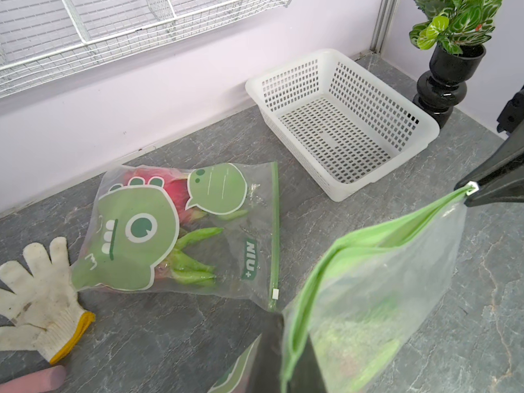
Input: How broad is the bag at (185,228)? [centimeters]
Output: roughly 19.0 cm
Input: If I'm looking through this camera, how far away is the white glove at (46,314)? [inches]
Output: roughly 17.1 in
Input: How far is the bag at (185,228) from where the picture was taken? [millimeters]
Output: roughly 439 mm
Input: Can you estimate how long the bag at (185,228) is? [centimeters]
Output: roughly 30.1 cm
